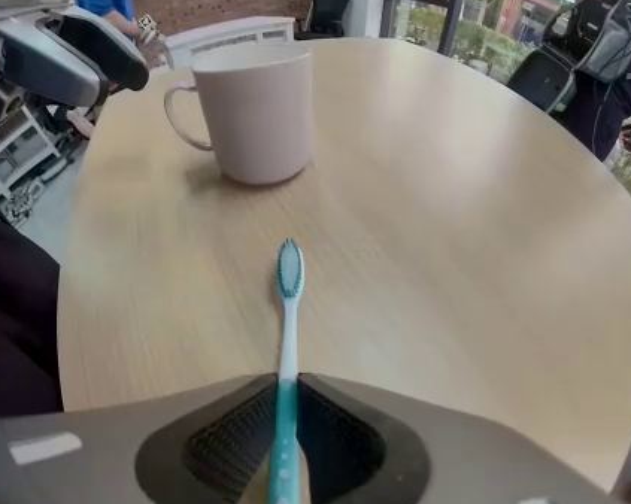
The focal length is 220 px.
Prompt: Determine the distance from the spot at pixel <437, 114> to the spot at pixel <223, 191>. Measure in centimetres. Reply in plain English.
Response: Between the spot at pixel <437, 114> and the spot at pixel <223, 191>, the distance is 30 cm.

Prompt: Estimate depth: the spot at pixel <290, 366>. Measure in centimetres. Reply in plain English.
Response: The z-distance from the camera to the spot at pixel <290, 366> is 11 cm.

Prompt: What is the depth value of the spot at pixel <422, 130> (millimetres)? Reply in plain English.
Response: The z-distance from the camera to the spot at pixel <422, 130> is 237 mm.

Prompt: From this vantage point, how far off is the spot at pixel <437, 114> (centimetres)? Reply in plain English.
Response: The spot at pixel <437, 114> lies at roughly 27 cm from the camera.

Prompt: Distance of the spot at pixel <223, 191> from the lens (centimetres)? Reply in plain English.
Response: The spot at pixel <223, 191> has a depth from the camera of 17 cm.

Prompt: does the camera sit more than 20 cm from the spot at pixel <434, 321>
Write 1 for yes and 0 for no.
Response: 0

